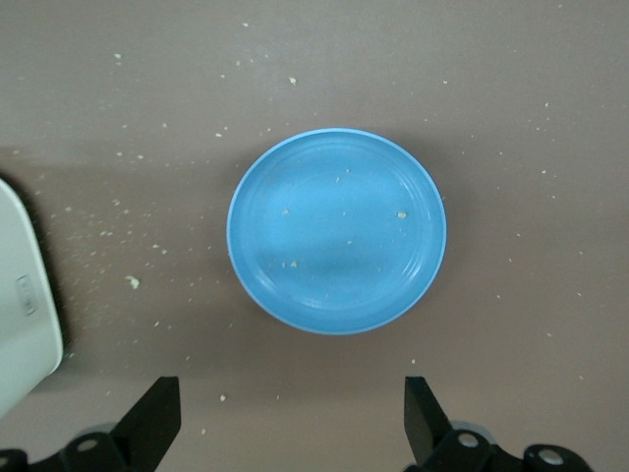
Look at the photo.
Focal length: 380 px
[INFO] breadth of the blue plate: 20cm
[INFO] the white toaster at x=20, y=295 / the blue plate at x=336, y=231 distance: 29cm
